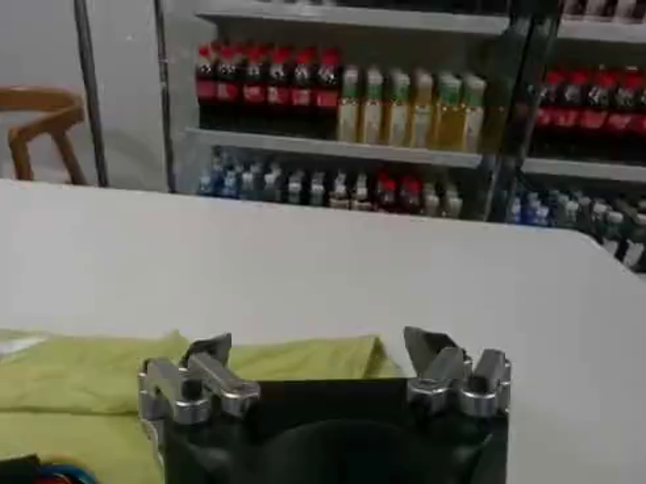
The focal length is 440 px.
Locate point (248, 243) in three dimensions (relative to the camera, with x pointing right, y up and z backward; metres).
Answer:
(-0.090, -0.003, -0.518)

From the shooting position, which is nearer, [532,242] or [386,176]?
[532,242]

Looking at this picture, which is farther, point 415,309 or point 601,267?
point 601,267

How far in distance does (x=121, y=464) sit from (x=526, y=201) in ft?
4.669

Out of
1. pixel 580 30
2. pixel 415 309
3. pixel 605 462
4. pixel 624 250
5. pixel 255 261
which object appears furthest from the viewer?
pixel 624 250

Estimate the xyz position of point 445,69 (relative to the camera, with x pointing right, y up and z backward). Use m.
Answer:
(0.425, 0.601, -1.536)

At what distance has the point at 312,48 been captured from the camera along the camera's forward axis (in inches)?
60.00

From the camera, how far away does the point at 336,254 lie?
0.510 metres

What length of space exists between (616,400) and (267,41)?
1513 mm

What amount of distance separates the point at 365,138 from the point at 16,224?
3.212 ft

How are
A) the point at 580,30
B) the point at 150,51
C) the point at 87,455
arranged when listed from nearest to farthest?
the point at 87,455 < the point at 580,30 < the point at 150,51

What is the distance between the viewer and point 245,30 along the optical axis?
1.521 metres

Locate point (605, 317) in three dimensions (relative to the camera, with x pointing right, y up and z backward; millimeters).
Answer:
(279, -75, -432)

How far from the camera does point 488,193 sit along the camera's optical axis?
1.243m

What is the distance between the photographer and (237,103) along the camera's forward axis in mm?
1319

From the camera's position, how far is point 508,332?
1.309ft

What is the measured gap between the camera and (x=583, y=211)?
134.9 cm

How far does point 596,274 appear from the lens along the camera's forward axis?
1.697ft

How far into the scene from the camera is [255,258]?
1.594 feet

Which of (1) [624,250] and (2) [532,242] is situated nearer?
(2) [532,242]

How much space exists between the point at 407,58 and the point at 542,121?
52.8 centimetres

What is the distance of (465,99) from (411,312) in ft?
3.342

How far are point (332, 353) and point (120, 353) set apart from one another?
0.165 m
